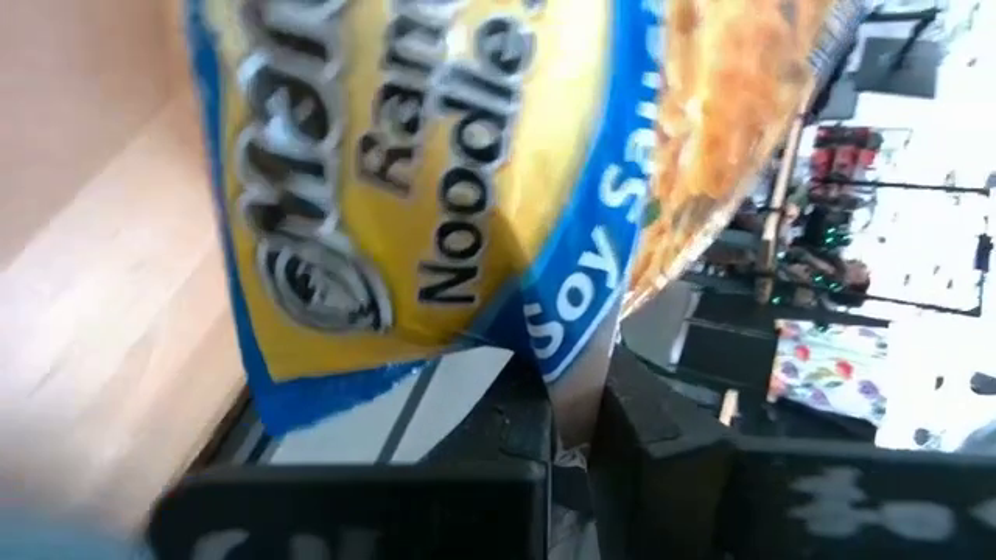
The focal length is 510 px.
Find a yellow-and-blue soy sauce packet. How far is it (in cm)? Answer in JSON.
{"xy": [430, 125], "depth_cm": 6.5}
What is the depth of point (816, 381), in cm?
266.3
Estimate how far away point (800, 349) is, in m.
2.712
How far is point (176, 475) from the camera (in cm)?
20.9
